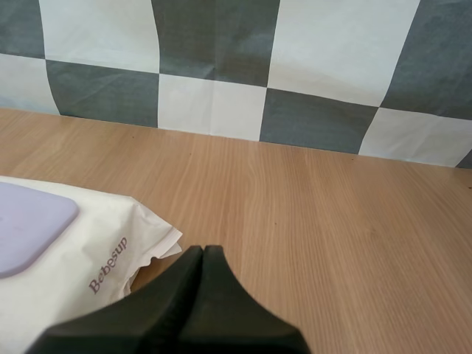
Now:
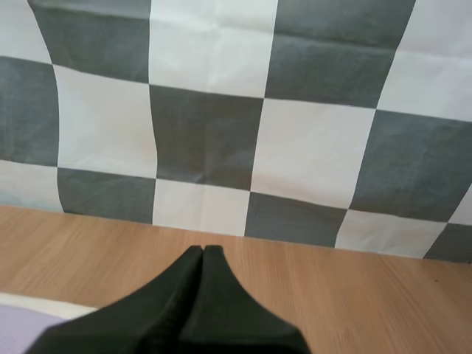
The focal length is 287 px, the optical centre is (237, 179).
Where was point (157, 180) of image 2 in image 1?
[160, 75]
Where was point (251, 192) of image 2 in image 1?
[268, 89]
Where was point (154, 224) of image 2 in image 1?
[159, 127]
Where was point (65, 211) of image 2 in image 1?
[61, 113]
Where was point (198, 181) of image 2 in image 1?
[206, 75]
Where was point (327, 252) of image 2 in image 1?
[350, 159]
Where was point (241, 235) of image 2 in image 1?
[256, 140]
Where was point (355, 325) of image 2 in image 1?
[382, 225]
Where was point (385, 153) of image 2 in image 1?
[435, 32]
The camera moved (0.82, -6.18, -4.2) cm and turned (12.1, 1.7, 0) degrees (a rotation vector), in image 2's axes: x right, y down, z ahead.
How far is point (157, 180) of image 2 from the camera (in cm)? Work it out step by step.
Match in image 1: (160, 75)
Lens distortion: small
Without the rotation = (160, 75) rotated by (-12.1, -1.7, 0) degrees = (155, 139)
Disparity in y = 139 - 180 = -41 px
Pixels from centre = 139 - 179 = -40 px
Depth = (focal length * move down - pixels from centre * move ahead) / disparity = (287 * (-6.18) - (-40) * (-4.2)) / (-41) = (-1773.66 - 168) / (-41) = -1941.66 / (-41) = 47.4 cm
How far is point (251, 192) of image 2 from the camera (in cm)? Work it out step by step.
Match in image 1: (268, 89)
Lens distortion: small
Without the rotation = (268, 89) rotated by (-12.1, -1.7, 0) degrees = (258, 152)
Disparity in y = 152 - 192 = -40 px
Pixels from centre = 152 - 179 = -27 px
Depth = (focal length * move down - pixels from centre * move ahead) / disparity = (287 * (-6.18) - (-27) * (-4.2)) / (-40) = (-1773.66 - 113.4) / (-40) = -1887.06 / (-40) = 47.2 cm
